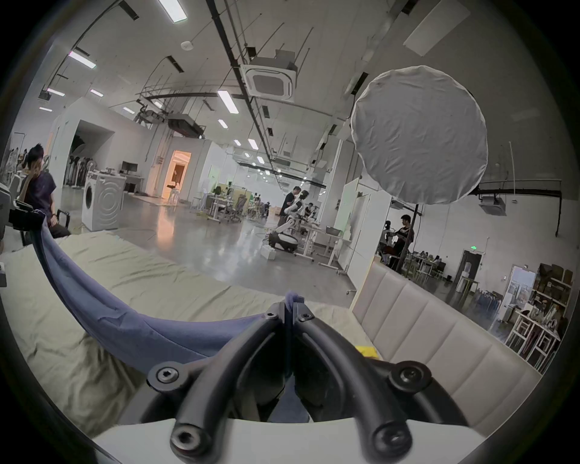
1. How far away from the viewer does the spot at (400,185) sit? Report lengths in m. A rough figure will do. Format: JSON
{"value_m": 0.89}
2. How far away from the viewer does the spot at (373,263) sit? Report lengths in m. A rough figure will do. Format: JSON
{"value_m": 0.93}
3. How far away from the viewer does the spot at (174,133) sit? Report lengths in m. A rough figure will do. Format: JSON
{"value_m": 5.72}
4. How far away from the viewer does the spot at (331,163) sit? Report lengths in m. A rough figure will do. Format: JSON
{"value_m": 6.75}
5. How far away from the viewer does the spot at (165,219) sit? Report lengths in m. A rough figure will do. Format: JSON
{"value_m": 3.65}
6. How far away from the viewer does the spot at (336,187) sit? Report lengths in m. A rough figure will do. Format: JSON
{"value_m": 5.70}
